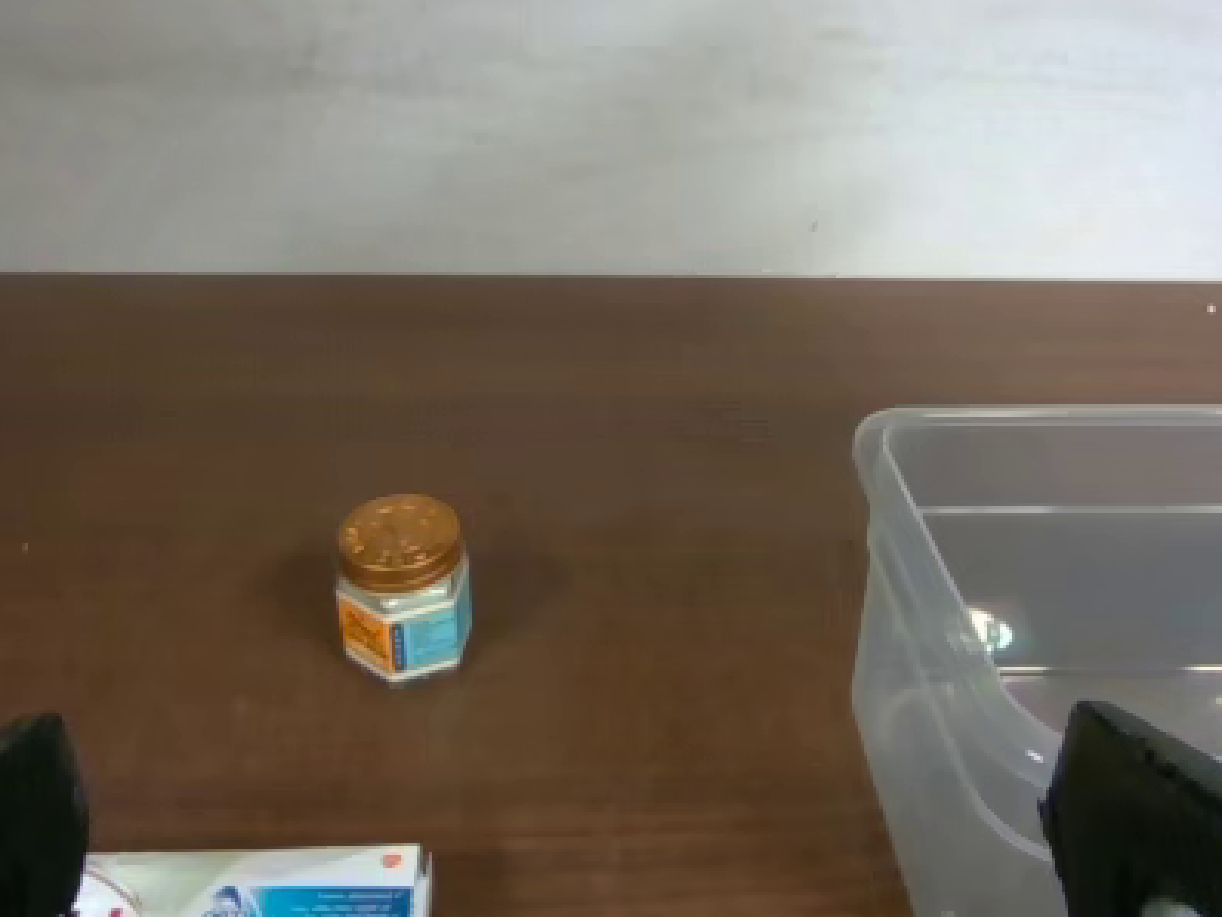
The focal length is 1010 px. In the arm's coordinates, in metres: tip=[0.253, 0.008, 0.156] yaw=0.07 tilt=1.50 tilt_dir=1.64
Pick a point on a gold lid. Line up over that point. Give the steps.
Gold lid: pixel (402, 585)
Spot straight below the gripper: below the image
Offset right in the image ≈ -0.054 m
Offset up in the image ≈ 0.181 m
Image right, in the arm's axes = (cos(yaw), sin(yaw)) = (cos(0.07), sin(0.07)) = (0.998, 0.070)
Image up, in the arm's axes = (-sin(yaw), cos(yaw)) = (-0.070, 0.998)
Move = offset right × image right + offset up × image up = -0.054 × (0.998, 0.070) + 0.181 × (-0.070, 0.998) = (-0.067, 0.177) m
Goal = tip + move = (0.253, 0.008) + (-0.067, 0.177) = (0.186, 0.185) m
Distance to move = √((-0.067)² + 0.177²) = 0.189 m
Already lined up (within 0.02 m)? 0.189 ≥ 0.02, so no
